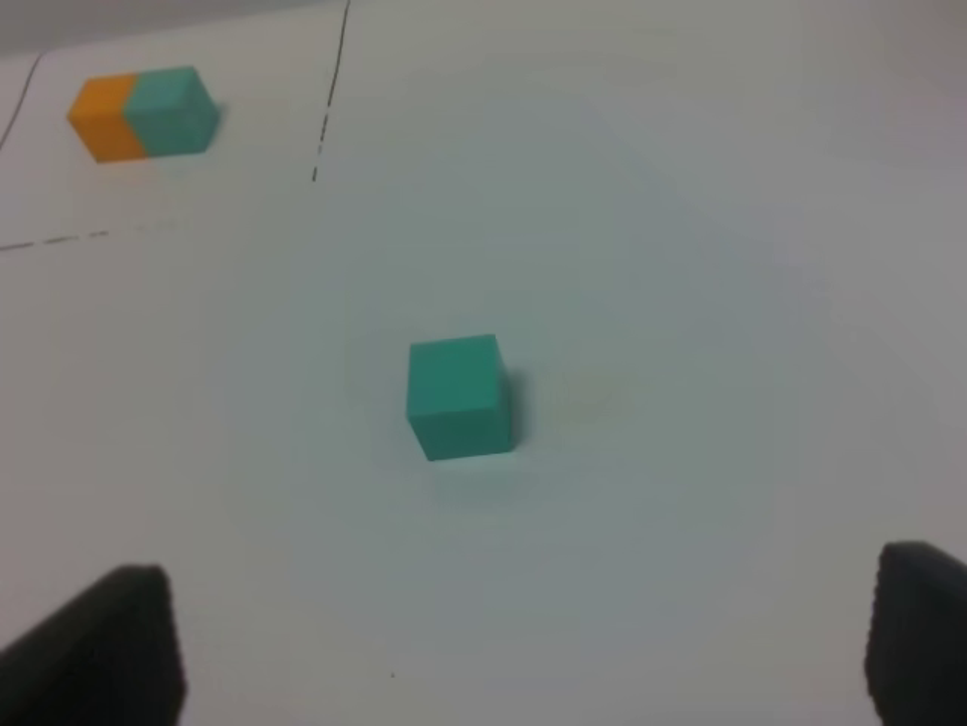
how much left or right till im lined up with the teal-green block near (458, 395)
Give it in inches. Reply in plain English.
The side offset from the fingertips to the teal-green block near (458, 395) works out to 0.5in left.
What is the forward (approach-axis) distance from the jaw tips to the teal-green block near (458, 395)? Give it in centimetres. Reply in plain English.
The fingertips would come level with the teal-green block near (458, 395) after a forward move of 27.3cm.
